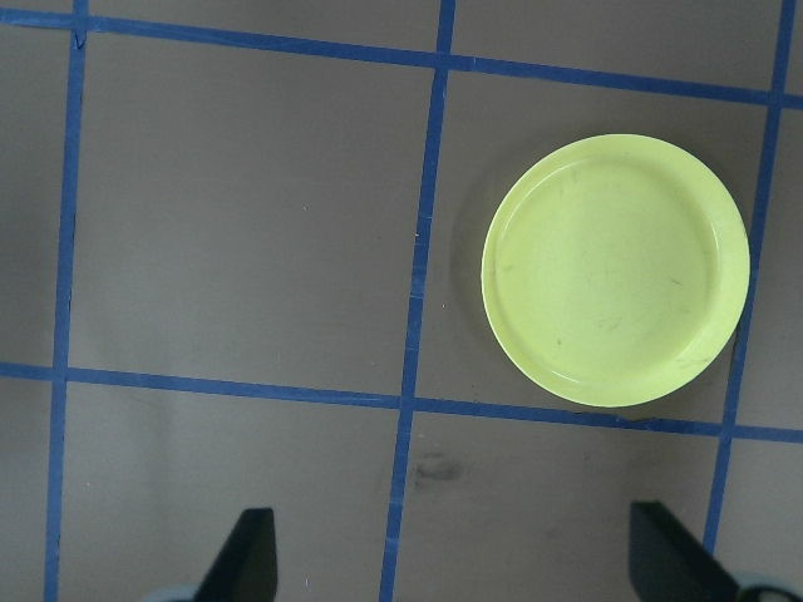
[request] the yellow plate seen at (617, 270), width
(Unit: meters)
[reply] 0.184 m
